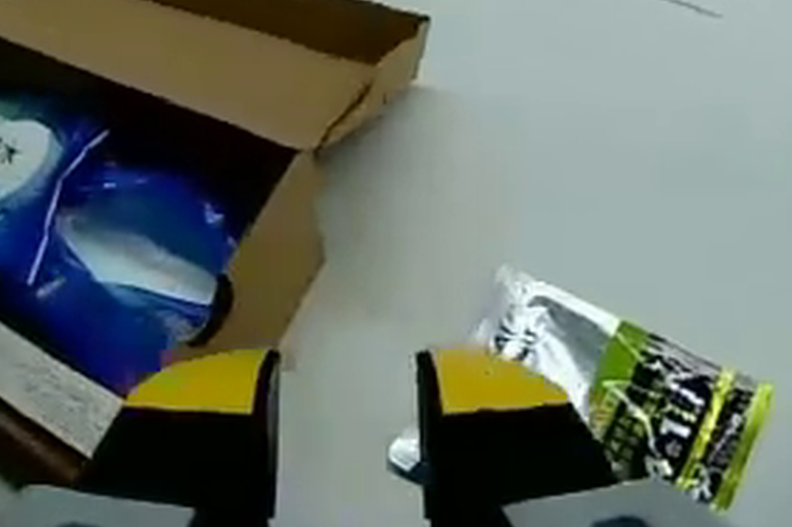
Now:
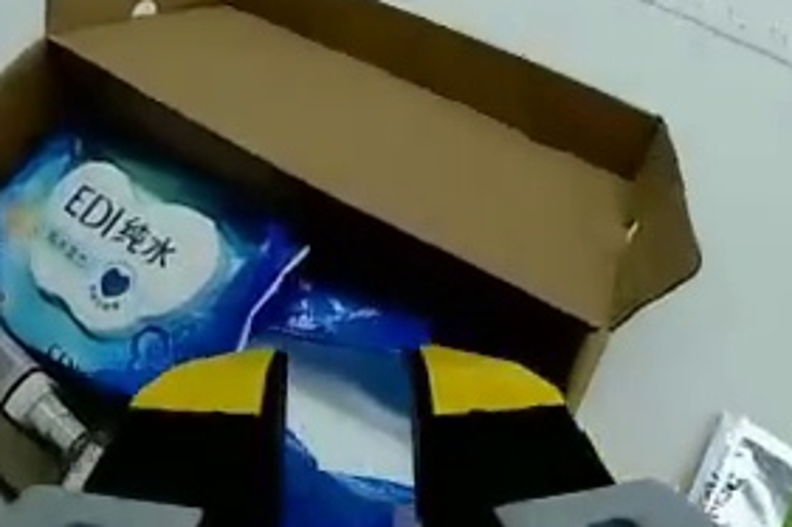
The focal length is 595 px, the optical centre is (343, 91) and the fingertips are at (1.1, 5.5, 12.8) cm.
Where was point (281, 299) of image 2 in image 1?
[87, 169]
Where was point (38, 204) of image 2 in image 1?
out of view
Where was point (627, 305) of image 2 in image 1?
[337, 134]
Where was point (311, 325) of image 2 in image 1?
[109, 188]
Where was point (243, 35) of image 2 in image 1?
[90, 0]
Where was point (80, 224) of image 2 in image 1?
out of view
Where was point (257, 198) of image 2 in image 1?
[76, 103]
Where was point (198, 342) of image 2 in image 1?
[29, 212]
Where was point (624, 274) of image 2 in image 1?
[344, 117]
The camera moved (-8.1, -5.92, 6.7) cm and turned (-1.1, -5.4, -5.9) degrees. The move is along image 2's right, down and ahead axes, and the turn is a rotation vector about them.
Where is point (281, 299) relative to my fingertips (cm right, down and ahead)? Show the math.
Same point in image 1: (87, 169)
Lens distortion: noticeable, but triangulation still works here
Without the rotation = (87, 169) rotated by (1.1, 5.4, 5.9) degrees = (146, 132)
Shift in y = 132 - 299 = -167 px
Pixels from centre = 132 - 91 = 41 px
Depth = (focal length × move down - pixels from centre × move ahead) / shift = (595 × (-5.92) - 41 × 6.7) / (-167) = (-3522.4 - 274.7) / (-167) = -3797.1 / (-167) = 22.7 cm
Right of the camera ≈ -2.5 cm
Down from the camera ≈ 8.4 cm
Offset = (right, down, depth) - fingertips = (-2.5, 8.4, 22.7) - (1.1, 5.5, 12.8) = (-3.6, 2.9, 9.9) cm
Between the fingers? no
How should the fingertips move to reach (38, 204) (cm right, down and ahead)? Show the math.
Same point in image 1: out of view, so can't triangulate
Depth ≈ 28.1 cm
Right of the camera ≈ -16.1 cm
Down from the camera ≈ 6.0 cm
Offset = (right, down, depth) - fingertips = (-16.1, 6.0, 28.1) - (1.1, 5.5, 12.8) = (-17.2, 0.5, 15.3) cm
Between the fingers? no
